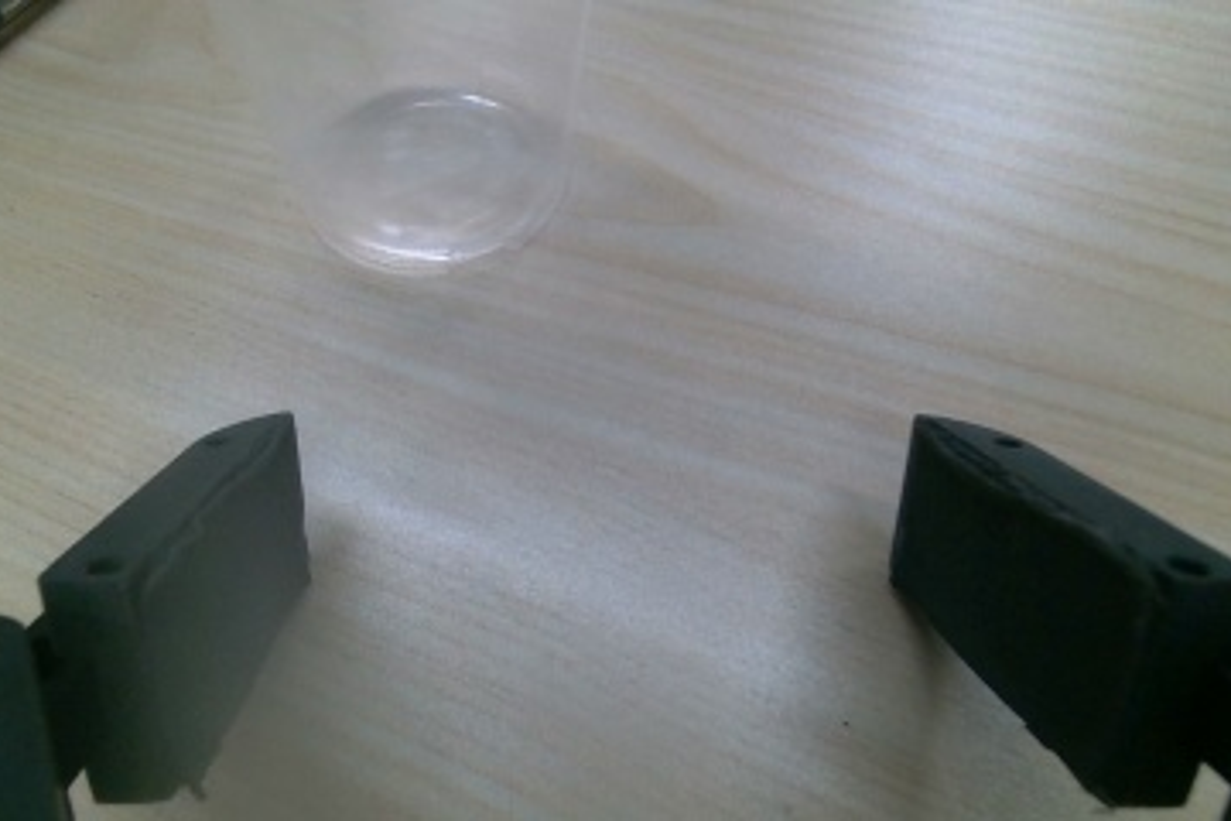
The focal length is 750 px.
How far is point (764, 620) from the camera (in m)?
0.10
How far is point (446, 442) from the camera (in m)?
0.12
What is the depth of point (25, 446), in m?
0.11
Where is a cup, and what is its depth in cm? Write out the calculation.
Pixel: (418, 90)
Endpoints: (278, 136), (565, 136)
Span in pixels = 565 - 278 = 287 px
True span ≈ 5.5 cm
Distance from the camera = focal length * true span / span in pixels = 750 * 5.5 / 287 = 14.4 cm
